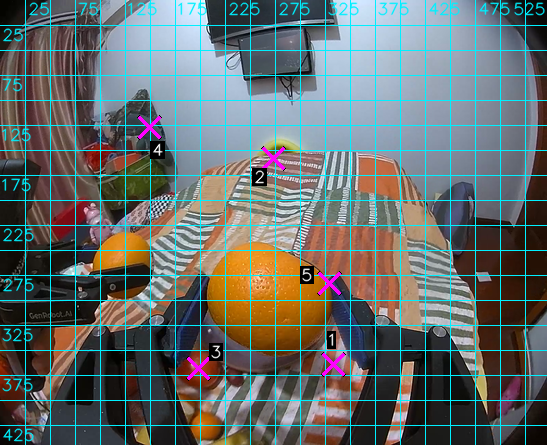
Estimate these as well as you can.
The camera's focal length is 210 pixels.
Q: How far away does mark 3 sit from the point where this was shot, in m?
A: 0.184 m
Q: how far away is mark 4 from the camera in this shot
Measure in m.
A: 1.248 m
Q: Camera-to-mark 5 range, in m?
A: 0.107 m
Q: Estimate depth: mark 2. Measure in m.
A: 0.605 m
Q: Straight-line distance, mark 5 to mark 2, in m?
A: 0.550 m
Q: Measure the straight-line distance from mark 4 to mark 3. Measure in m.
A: 1.592 m
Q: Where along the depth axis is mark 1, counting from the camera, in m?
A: 0.195 m
